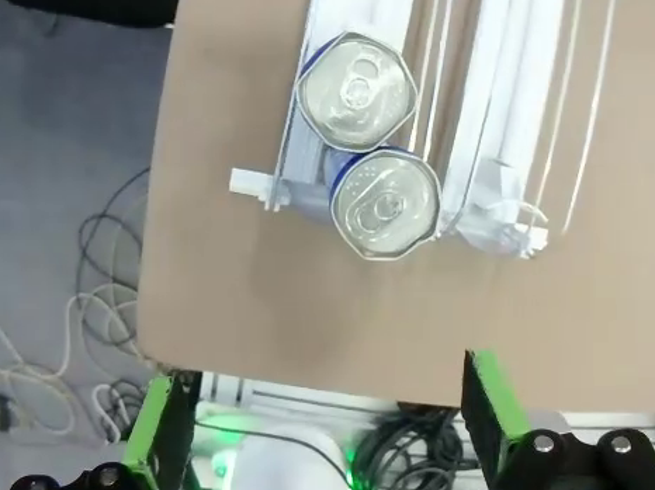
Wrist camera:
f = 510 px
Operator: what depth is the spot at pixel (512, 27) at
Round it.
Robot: Roughly 33 centimetres
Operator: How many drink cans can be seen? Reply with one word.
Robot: Two
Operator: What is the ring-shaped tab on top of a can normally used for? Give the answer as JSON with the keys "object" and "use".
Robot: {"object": "ring-shaped tab", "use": "opening the can"}
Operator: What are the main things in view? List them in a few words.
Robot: Cans, white rails, brown tabletop, cables, green-and-black gripper fingers
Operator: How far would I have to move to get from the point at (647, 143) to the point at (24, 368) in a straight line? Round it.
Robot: Roughly 166 centimetres
